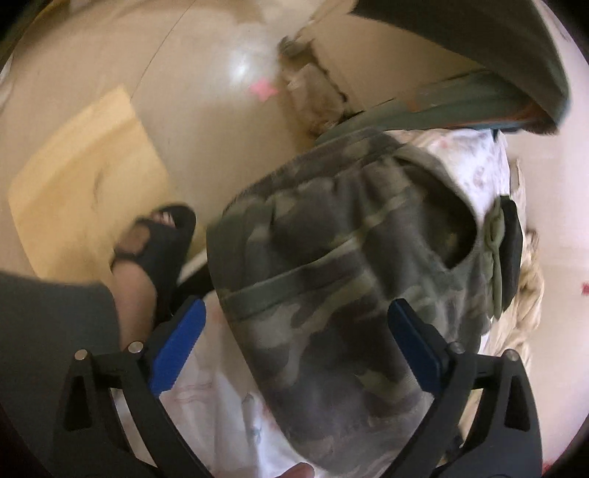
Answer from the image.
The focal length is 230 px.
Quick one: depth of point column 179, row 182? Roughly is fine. 47 cm
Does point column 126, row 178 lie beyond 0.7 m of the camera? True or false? false
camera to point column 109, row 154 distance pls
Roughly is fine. 29 cm
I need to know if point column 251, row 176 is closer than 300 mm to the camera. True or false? false
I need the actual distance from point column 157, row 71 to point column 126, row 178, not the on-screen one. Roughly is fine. 36 cm
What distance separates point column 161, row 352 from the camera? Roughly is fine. 6 cm
